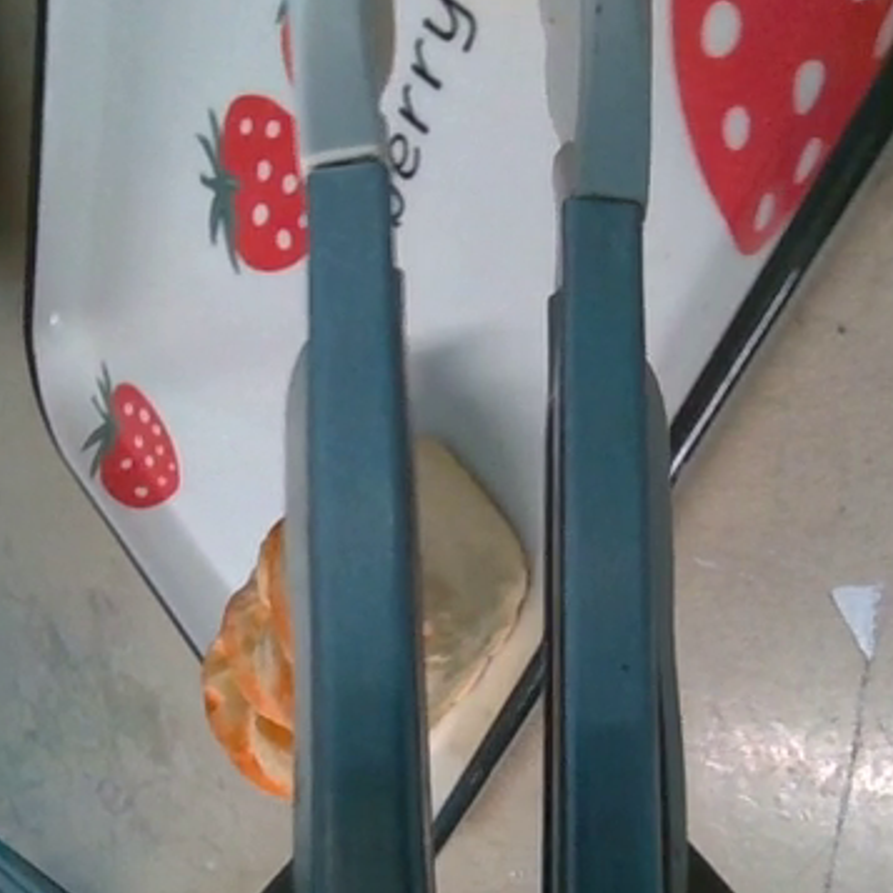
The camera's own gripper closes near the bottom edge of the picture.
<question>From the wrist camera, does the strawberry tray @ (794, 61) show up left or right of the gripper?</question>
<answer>right</answer>
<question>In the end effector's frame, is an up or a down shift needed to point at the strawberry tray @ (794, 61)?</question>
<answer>up</answer>
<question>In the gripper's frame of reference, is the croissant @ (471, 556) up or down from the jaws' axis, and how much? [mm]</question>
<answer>down by 26 mm</answer>
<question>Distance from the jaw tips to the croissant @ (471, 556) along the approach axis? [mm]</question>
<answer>116 mm</answer>
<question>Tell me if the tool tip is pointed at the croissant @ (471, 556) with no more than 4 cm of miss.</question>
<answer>yes</answer>
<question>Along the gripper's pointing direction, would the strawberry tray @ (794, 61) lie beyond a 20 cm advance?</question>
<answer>no</answer>
